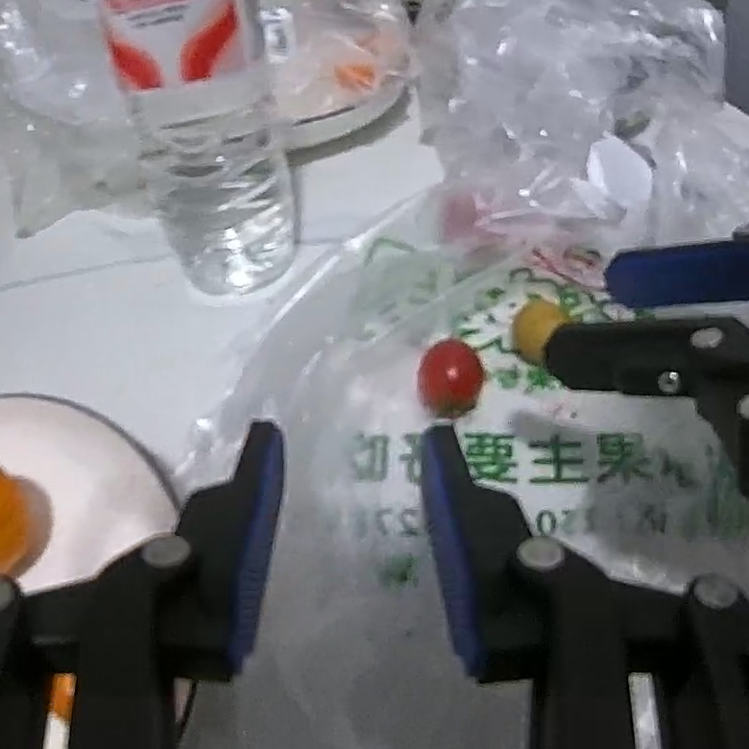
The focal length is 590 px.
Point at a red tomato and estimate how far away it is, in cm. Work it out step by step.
Pixel: (448, 379)
Edges: (419, 367), (481, 388)
Size in pixels = √((481 - 419)² + (388 - 367)²) = 65 px
Real size ≈ 2.4 cm
Depth = focal length × real size / size in pixels = 590 × 2.4 / 65 = 21.8 cm
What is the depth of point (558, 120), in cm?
24.5
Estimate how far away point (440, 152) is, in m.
0.26
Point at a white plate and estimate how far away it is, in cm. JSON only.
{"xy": [97, 479], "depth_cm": 19.0}
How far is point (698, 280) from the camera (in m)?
0.15
